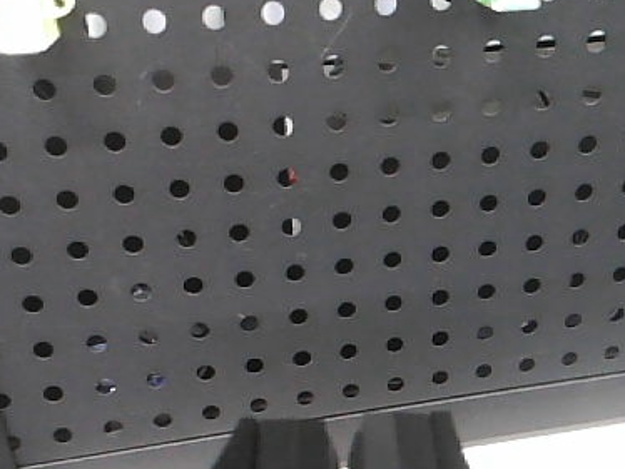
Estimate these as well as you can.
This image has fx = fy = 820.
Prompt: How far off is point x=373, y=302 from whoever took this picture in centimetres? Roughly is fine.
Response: Roughly 27 cm.

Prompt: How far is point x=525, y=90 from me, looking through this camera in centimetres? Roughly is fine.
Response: Roughly 25 cm from the viewpoint.

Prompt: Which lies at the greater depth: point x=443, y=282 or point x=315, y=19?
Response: Point x=443, y=282 is the farther one.

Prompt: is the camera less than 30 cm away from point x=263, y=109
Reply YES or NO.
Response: YES

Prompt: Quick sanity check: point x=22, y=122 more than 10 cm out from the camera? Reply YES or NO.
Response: YES

